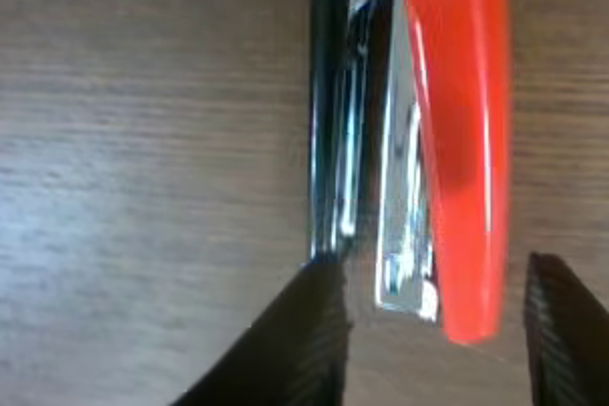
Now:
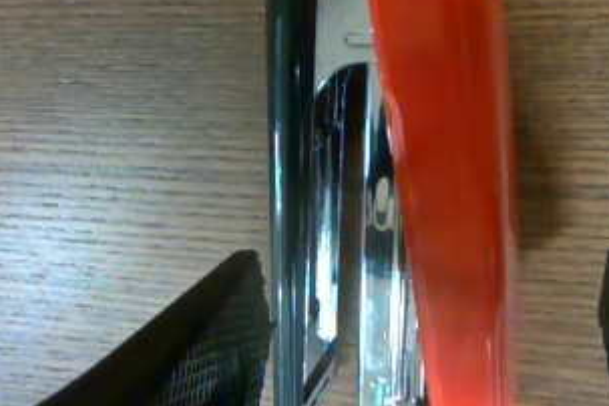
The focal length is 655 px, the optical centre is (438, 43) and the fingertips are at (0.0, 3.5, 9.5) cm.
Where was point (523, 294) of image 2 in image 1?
[516, 197]
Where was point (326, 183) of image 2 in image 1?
[351, 101]
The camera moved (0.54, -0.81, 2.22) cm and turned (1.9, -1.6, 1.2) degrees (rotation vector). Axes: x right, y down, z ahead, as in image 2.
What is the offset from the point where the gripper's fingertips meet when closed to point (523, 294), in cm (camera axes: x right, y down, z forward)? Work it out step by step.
Match in image 1: (516, 197)
Lens distortion: small
With the camera's turn undone = (516, 197) rotated by (-1.9, 1.6, -1.2) degrees = (539, 219)
Disparity in y = 219 − 294 = -75 px
Pixels from centre = 219 − 43 = 176 px
Depth = (focal length × move down − pixels from centre × move ahead) / disparity = (655 × (-0.81) − 176 × 2.22) / (-75) = (-530.55 − 390.72) / (-75) = -921.27 / (-75) = 12.3 cm
Right of the camera = (x − centre x) × depth / focal length = (523 − 438) × 12.3 / 655 = 1.6 cm
Down from the camera = (y − centre y) × depth / focal length = (294 − 43) × 12.3 / 655 = 4.7 cm
Offset = (right, down, depth) − fingertips = (1.6, 4.7, 12.3) − (0.0, 3.5, 9.5) = (1.6, 1.2, 2.8) cm
Between the fingers? no
